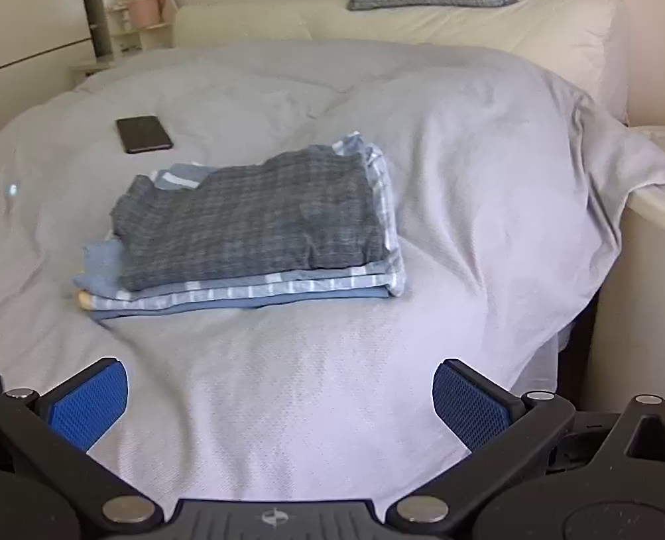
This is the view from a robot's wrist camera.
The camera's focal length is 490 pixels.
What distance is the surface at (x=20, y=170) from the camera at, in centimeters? Close to 81.0 centimeters.
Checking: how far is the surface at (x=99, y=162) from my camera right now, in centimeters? Around 70.7 centimeters.
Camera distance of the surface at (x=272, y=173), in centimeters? Approximately 54.5 centimeters.
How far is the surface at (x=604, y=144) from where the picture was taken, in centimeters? Estimated at 67.7 centimeters.
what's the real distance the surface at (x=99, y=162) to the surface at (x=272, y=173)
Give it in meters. approx 0.343 meters
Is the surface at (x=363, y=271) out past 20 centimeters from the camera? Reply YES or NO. YES.
